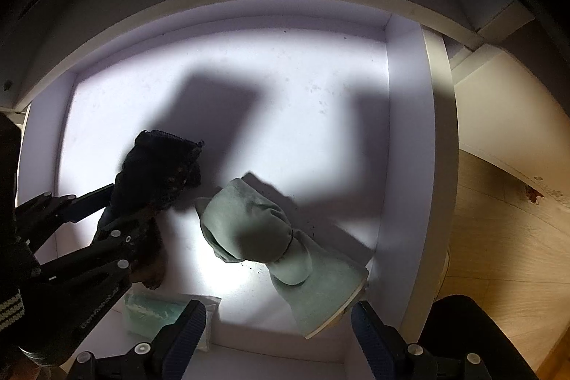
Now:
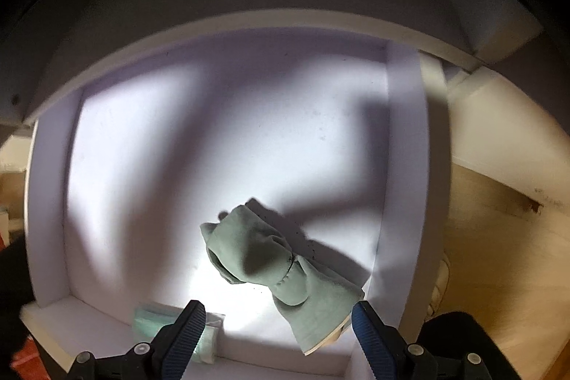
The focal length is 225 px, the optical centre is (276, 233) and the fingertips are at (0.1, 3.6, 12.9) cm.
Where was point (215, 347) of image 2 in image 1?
[210, 333]
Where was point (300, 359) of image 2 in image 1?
[300, 344]
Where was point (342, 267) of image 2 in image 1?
[344, 244]
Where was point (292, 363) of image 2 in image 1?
[291, 349]
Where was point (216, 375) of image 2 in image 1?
[211, 363]
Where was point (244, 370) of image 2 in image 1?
[240, 357]
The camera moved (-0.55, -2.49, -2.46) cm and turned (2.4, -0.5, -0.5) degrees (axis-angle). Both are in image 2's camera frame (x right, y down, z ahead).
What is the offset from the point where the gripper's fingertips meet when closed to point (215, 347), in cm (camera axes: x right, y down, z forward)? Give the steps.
In image 1: (210, 333)
Lens distortion: too large to triangulate
Depth by eye ~ 21.3 cm
Right of the camera ~ -6.5 cm
Down from the camera ~ 12.3 cm
From the fingertips = (right, down, depth) - fingertips = (-6.5, 12.3, 21.3) - (0.1, 3.6, 12.9) = (-6.6, 8.7, 8.4) cm
Between the fingers? no
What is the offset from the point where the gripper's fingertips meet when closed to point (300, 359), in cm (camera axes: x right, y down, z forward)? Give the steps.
In image 1: (300, 344)
Lens distortion: too large to triangulate
Depth by eye ~ 20.3 cm
Right of the camera ~ 2.5 cm
Down from the camera ~ 13.0 cm
From the fingertips = (right, down, depth) - fingertips = (2.5, 13.0, 20.3) - (0.1, 3.6, 12.9) = (2.4, 9.4, 7.4) cm
Between the fingers? no
